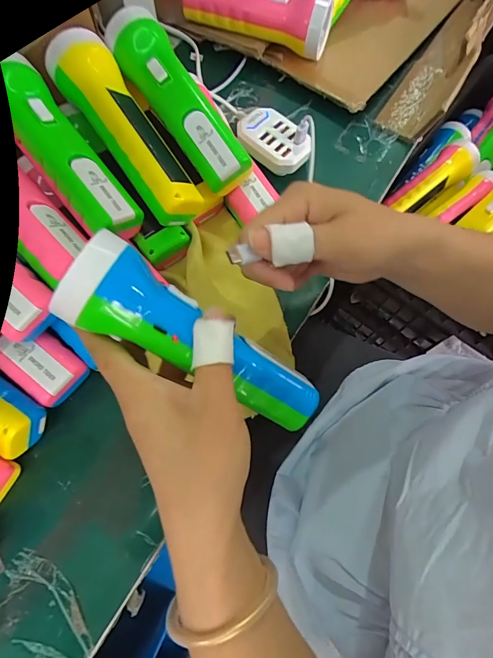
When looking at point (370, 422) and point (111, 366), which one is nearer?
point (111, 366)

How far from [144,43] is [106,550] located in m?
0.399

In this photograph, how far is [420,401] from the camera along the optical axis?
0.370 meters

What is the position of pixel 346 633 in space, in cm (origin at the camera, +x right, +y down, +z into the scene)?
(8.1, 24.7, 28.9)

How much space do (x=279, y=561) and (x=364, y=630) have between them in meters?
0.095

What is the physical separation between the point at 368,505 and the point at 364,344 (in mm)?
195

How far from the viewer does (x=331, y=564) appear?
0.305 meters

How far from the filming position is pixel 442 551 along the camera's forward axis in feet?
0.684

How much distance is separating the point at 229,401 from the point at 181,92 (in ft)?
0.865

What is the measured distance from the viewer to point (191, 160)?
30.3 centimetres

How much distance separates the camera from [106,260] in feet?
0.615

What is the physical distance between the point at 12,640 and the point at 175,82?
1.395ft

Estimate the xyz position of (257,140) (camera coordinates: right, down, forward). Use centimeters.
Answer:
(1.1, -18.6, 35.2)

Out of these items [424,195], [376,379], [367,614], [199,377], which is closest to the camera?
[199,377]

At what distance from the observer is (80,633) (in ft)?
0.775

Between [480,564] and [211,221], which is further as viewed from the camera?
[211,221]

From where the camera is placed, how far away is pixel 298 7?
37.6 centimetres

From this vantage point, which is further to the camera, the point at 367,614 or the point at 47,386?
the point at 367,614

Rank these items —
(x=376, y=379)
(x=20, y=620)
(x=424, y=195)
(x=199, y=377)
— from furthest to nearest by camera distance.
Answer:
(x=424, y=195)
(x=376, y=379)
(x=20, y=620)
(x=199, y=377)

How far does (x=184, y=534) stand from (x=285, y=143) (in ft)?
1.120

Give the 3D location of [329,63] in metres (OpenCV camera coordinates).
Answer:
(0.109, -0.346, 0.466)

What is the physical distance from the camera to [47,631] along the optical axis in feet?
0.782

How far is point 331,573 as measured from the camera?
0.998 feet
